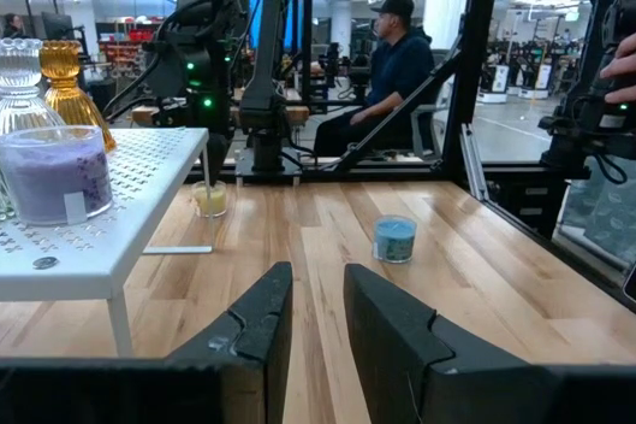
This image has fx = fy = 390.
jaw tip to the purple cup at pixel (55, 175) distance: 15.5 cm
